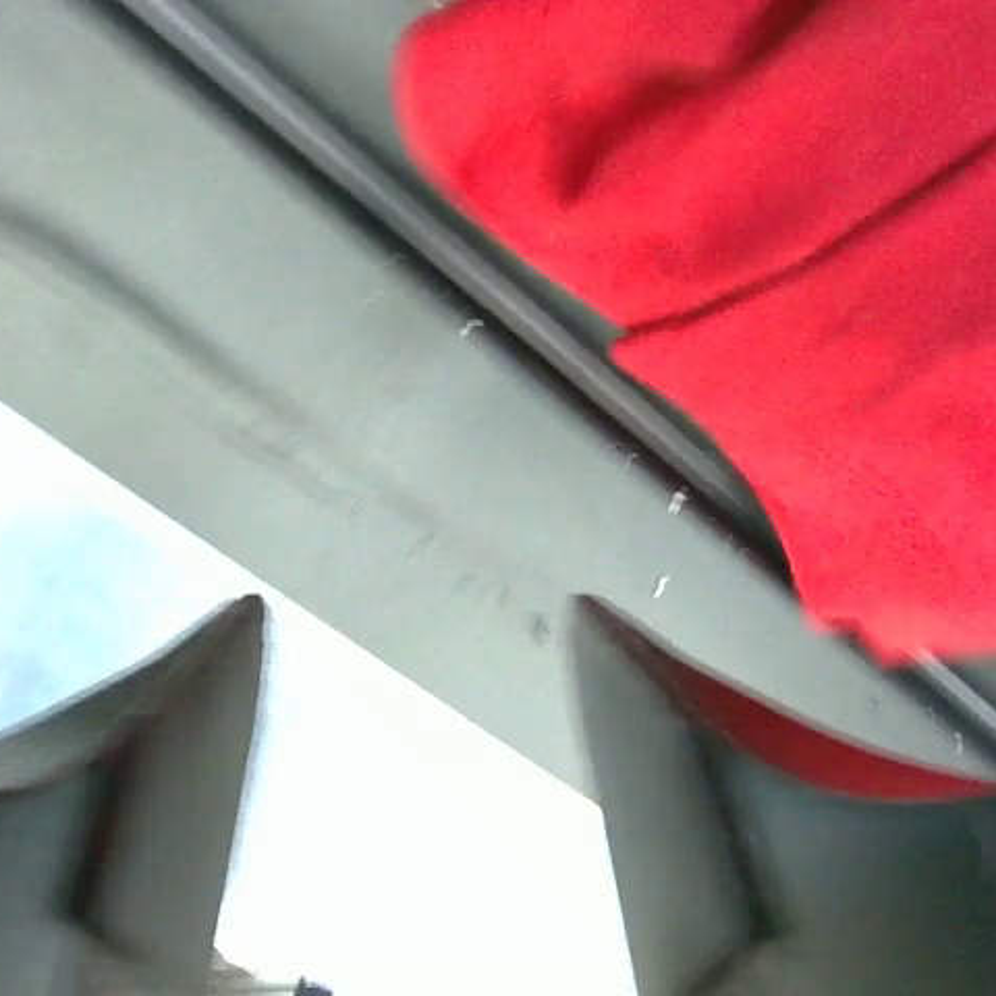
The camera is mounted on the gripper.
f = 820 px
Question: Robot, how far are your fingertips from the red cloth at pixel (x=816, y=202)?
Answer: 96mm

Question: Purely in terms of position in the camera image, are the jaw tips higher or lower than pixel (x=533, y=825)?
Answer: higher

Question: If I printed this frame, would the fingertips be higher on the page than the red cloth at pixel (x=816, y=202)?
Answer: no

